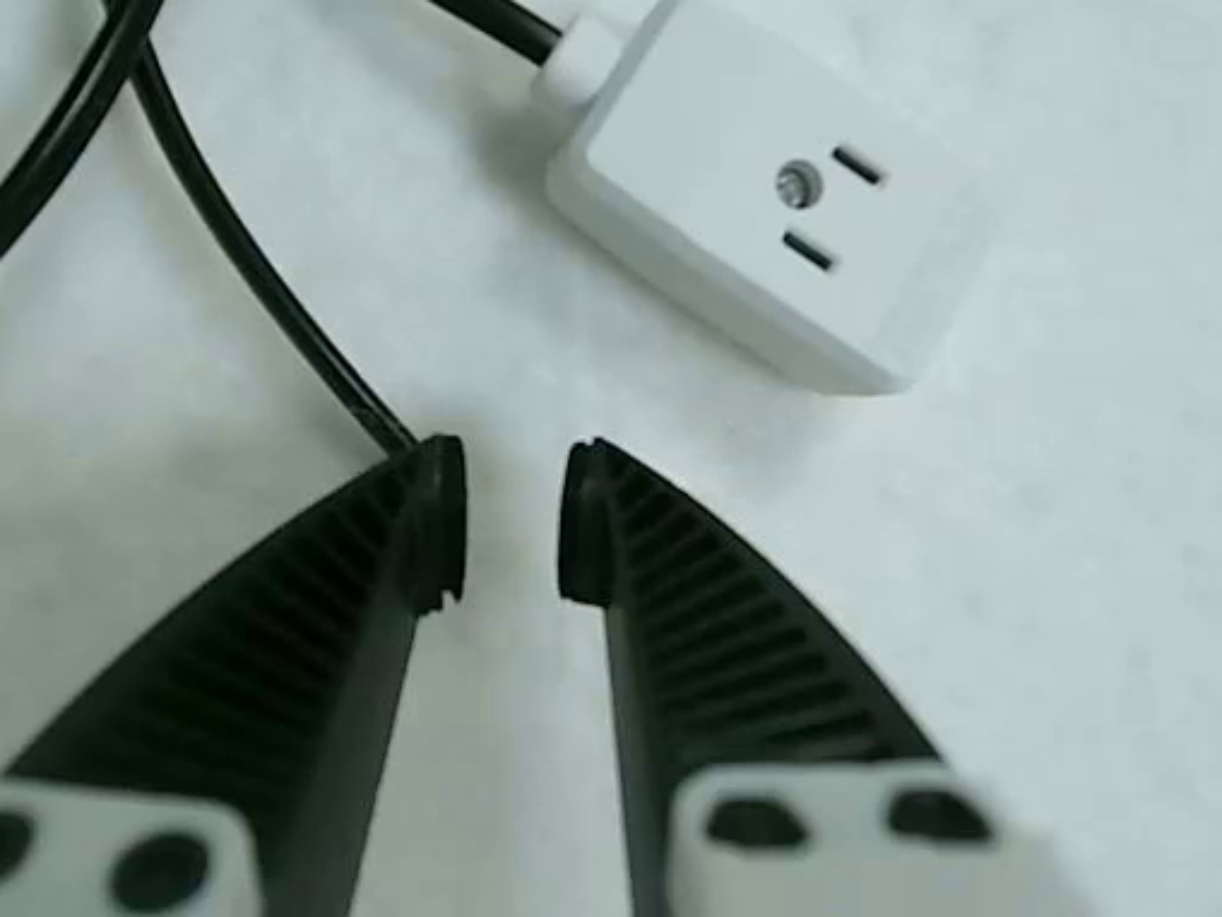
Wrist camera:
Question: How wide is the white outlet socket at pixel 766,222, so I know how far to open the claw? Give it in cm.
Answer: 3.8 centimeters.

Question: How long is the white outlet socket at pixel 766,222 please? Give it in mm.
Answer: 56 millimeters.

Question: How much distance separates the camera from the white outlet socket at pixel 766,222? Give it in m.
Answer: 0.145 meters.

